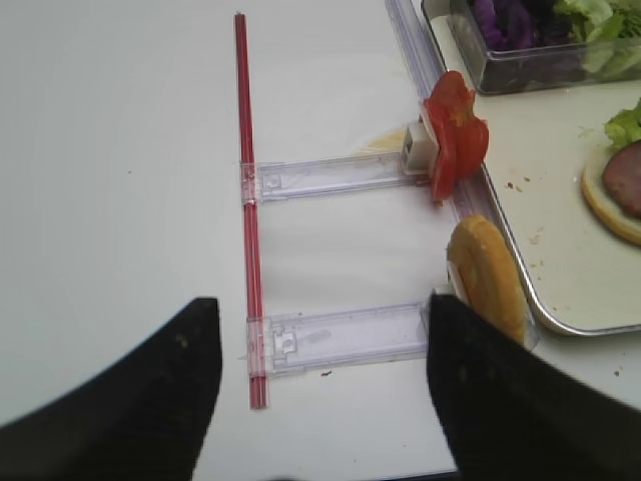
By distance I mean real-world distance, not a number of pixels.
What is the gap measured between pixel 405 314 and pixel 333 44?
0.961 ft

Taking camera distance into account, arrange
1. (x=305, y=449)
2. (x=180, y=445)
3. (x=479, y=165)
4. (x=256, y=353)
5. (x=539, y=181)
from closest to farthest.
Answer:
(x=180, y=445) → (x=305, y=449) → (x=256, y=353) → (x=479, y=165) → (x=539, y=181)

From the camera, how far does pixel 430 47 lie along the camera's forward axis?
491 millimetres

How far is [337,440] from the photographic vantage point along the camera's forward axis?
11.78 inches

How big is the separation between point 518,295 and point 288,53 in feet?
1.126

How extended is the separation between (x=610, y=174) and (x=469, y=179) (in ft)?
0.329

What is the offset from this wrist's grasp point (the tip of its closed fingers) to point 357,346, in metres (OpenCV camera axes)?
(0.023, 0.058, 0.209)

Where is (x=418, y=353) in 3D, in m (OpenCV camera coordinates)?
(0.064, 0.090, 0.326)

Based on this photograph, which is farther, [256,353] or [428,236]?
[428,236]

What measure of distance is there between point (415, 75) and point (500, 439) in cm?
43.2

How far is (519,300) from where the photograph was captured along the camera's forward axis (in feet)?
0.820

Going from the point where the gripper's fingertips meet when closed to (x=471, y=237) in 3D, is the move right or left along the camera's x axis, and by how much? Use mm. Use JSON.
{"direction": "right", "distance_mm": 82}

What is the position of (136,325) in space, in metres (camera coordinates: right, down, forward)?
(-0.128, 0.075, 0.343)

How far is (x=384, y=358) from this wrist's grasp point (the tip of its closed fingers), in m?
0.218

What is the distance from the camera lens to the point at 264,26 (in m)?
0.518

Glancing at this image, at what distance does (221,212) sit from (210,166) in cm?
4.9

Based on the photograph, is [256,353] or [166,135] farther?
[166,135]

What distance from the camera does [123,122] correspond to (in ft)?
1.469

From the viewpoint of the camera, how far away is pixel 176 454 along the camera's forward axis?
0.293ft

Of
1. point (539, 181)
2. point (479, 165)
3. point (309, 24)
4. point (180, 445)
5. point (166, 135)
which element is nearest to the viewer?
point (180, 445)

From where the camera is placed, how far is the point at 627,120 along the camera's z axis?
15.09 inches

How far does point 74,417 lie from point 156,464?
0.70 inches

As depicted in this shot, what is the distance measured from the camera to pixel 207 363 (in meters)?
0.108

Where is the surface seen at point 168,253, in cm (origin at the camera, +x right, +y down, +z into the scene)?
(-11.6, 2.7, 37.3)

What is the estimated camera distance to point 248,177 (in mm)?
410

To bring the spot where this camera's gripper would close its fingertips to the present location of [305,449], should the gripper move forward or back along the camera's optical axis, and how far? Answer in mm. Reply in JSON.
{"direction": "forward", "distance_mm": 176}

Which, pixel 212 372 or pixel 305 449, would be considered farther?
pixel 305 449
